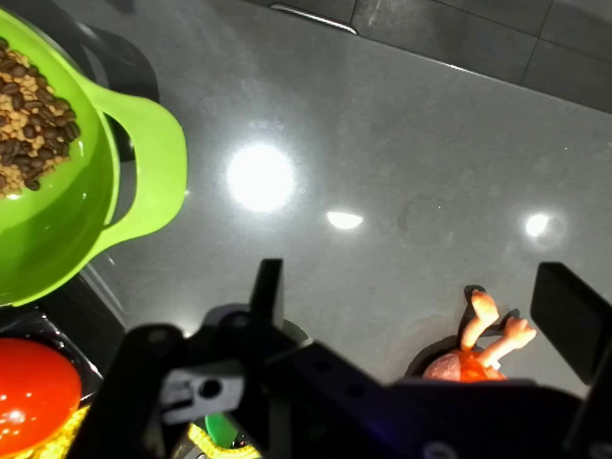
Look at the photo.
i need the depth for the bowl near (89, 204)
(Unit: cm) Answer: Roughly 33.0 centimeters.
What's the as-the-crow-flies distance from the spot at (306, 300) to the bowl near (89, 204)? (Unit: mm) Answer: Somewhere around 211 millimeters.
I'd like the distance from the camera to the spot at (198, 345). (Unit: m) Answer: It's roughly 0.114 meters from the lens.
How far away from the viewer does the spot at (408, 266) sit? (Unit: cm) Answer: It's about 46.6 centimeters away.
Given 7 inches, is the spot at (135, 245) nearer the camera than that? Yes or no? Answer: No
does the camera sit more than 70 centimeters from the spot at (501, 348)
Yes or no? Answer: No
